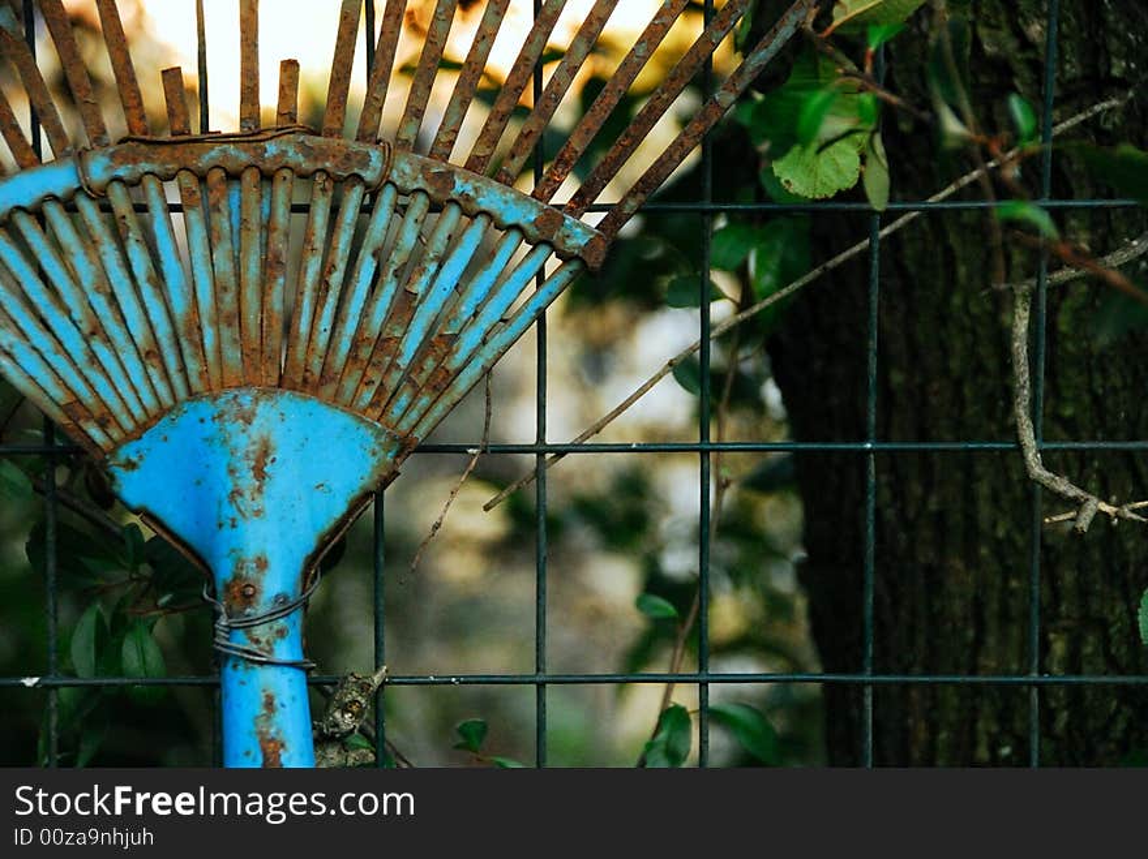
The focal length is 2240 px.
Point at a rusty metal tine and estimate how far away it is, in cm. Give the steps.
Location: (279, 232)
Edge pixels: (269, 383), (290, 60)
Size in the image = sqrt((290 - 269)^2 + (383 - 60)^2) = 324 px
Actual size: about 9.9 cm
Distance from the camera = focal length * actual size / size in the image = 2240 * 9.9 / 324 = 68.4 cm
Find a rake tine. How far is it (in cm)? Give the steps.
Location: (184, 287)
Edge pixels: (174, 68), (195, 391)
Size in the image = sqrt((195 - 174)^2 + (391 - 68)^2) = 324 px
Actual size: about 9.8 cm
Distance from the camera = focal length * actual size / size in the image = 2240 * 9.8 / 324 = 67.8 cm
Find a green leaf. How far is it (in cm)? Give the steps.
Location: (819, 170)
Edge pixels: (778, 176), (860, 163)
Size in the image = sqrt((860 - 778)^2 + (176 - 163)^2) = 83 px
Actual size: about 2.6 cm
Distance from the camera = focal length * actual size / size in the image = 2240 * 2.6 / 83 = 70.2 cm
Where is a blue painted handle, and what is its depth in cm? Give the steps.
Location: (257, 532)
Edge pixels: (249, 389), (268, 764)
Size in the image = sqrt((268 - 249)^2 + (764 - 389)^2) = 375 px
Actual size: about 11.3 cm
Distance from the camera = focal length * actual size / size in the image = 2240 * 11.3 / 375 = 67.5 cm
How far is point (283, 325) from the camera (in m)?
0.693
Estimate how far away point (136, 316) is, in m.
0.679
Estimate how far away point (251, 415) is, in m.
0.674
